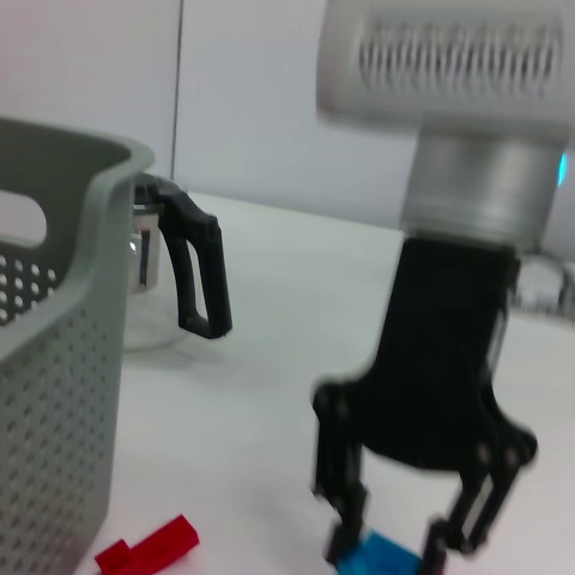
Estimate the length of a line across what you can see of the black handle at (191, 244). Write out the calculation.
Actual size ≈ 11.5 cm
Endpoints: (175, 184), (216, 338)
Size in the image = sqrt((216 - 175)^2 + (338 - 184)^2) = 159 px
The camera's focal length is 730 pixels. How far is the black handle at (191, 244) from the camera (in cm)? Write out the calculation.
Depth = focal length * actual size / size in the image = 730 * 11.5 / 159 = 52.8 cm
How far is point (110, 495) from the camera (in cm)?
40.1
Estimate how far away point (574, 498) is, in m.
0.438
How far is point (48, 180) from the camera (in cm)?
35.0
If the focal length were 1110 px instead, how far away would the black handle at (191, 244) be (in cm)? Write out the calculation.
Depth = focal length * actual size / size in the image = 1110 * 11.5 / 159 = 80.3 cm
